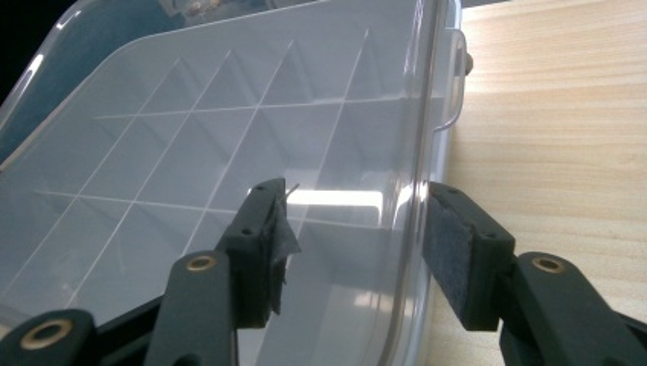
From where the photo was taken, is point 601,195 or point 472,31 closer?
point 601,195

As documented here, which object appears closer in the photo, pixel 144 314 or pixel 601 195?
pixel 144 314

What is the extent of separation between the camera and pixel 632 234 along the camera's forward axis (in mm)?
167

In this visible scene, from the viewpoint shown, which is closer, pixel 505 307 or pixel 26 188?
pixel 505 307

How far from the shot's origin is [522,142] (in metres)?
0.22

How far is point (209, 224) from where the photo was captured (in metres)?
0.19

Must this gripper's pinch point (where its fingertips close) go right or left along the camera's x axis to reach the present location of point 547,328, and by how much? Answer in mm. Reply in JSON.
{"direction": "right", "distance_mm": 28}

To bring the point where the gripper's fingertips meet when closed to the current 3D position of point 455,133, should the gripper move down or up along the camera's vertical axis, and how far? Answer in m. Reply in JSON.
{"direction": "up", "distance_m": 0.042}

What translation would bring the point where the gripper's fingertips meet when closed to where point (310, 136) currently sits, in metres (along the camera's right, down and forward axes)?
(-0.017, -0.037, 0.107)

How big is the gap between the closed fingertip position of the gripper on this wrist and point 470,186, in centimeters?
12.9

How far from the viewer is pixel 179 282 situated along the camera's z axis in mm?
63

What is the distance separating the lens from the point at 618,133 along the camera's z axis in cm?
19.9

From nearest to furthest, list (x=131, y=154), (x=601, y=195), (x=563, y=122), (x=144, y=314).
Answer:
1. (x=144, y=314)
2. (x=601, y=195)
3. (x=563, y=122)
4. (x=131, y=154)

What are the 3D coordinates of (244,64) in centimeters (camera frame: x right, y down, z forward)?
(-6.4, -9.7, 27.1)

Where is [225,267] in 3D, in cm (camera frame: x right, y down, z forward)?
(-2.0, 1.7, 6.7)

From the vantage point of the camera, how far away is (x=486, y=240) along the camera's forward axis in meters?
0.07

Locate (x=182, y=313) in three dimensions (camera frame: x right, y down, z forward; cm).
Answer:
(-2.4, 2.2, 5.5)

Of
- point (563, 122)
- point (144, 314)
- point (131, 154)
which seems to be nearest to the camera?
point (144, 314)

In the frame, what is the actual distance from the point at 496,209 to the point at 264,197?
159 millimetres

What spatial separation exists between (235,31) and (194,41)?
44 mm

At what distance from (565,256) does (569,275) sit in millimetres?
131

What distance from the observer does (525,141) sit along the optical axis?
0.22 metres

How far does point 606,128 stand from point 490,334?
0.487ft

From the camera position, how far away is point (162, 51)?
0.30 m

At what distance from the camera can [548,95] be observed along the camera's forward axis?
0.23 m

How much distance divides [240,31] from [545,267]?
281 millimetres

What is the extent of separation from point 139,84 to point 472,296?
1.038 ft
